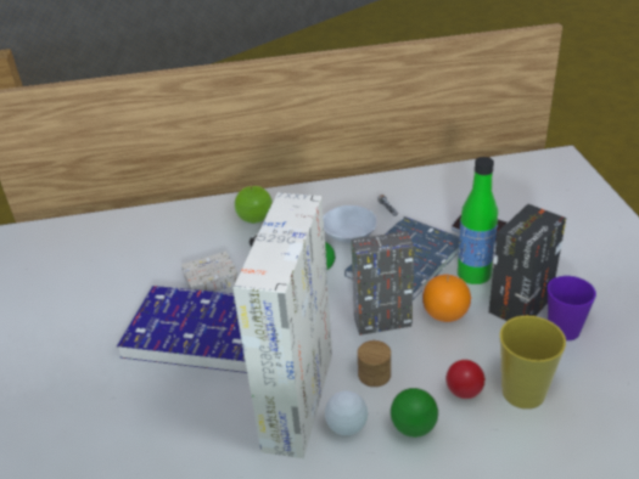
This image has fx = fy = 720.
Input: How far would I have to move to get from the cylinder near (374, 364) to the spot at (309, 83) in a straight line?
Options: 1.854m | 0.741m | 1.172m
Output: 0.741m
Input: Roughly how far is the spot at (188, 303) from the bottle near (478, 226) in the actual scene?
Options: 0.499m | 0.313m
Output: 0.499m
Input: Find the depth of the bottle near (478, 226).
Options: 1.176m | 0.264m | 0.557m | 0.125m
Output: 1.176m
